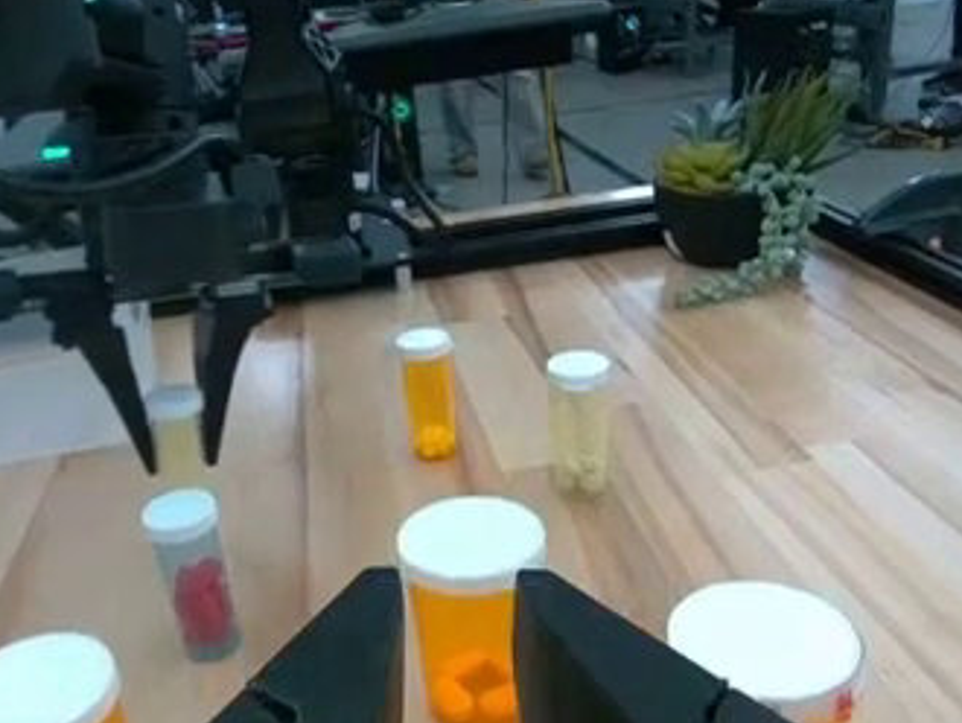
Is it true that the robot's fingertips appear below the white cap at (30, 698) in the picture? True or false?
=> False.
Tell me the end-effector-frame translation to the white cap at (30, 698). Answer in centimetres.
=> left: 10.1; down: 9.4; forward: 11.2
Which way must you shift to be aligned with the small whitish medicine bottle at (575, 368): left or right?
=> right
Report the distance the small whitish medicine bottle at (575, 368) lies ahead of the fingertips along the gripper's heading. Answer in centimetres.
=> 29.3
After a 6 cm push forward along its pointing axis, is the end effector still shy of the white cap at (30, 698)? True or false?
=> True.
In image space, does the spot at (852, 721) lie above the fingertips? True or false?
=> False.
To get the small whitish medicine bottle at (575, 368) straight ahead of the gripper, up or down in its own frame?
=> down
